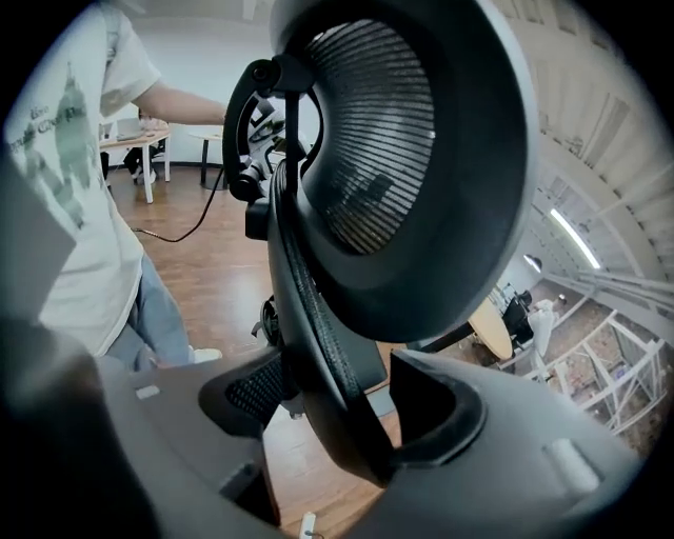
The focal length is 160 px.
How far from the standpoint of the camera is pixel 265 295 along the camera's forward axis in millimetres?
1224
